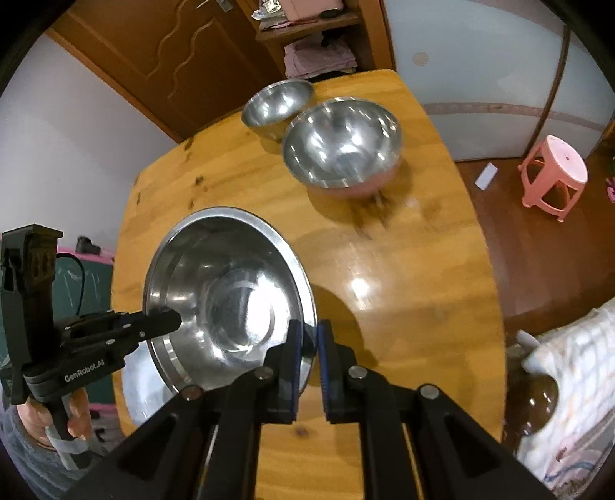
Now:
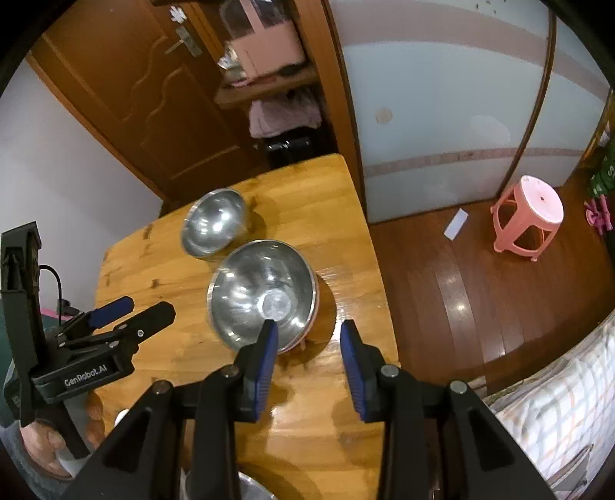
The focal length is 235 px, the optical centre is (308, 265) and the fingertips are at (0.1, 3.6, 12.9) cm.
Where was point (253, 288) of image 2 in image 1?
[328, 142]
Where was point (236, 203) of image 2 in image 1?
[302, 90]
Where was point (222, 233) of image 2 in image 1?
[287, 113]
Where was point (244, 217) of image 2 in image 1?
[309, 101]
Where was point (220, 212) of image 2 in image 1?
[284, 98]
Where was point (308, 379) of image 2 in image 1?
[388, 237]
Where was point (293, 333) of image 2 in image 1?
[377, 172]
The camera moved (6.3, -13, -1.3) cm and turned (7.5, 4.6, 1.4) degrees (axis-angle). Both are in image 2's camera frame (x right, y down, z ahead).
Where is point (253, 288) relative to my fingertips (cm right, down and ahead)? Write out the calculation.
In image 1: (328, 142)
Lens distortion: too large to triangulate
Depth by eye ~ 26.6 cm
Right of the camera ~ -6.4 cm
Down from the camera ~ 2.7 cm
Offset = (right, down, depth) - fingertips = (-6.4, 2.7, 26.6) - (0.1, 3.6, 12.9) = (-6.5, -0.9, 13.7) cm
Is that point where the fingertips would close? no
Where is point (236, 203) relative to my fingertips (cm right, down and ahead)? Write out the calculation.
In image 1: (302, 90)
Lens distortion: too large to triangulate
Depth by eye ~ 31.0 cm
Right of the camera ~ -10.1 cm
Down from the camera ~ -8.6 cm
Offset = (right, down, depth) - fingertips = (-10.1, -8.6, 31.0) - (0.1, 3.6, 12.9) = (-10.2, -12.2, 18.1) cm
Is that point where the fingertips would close? no
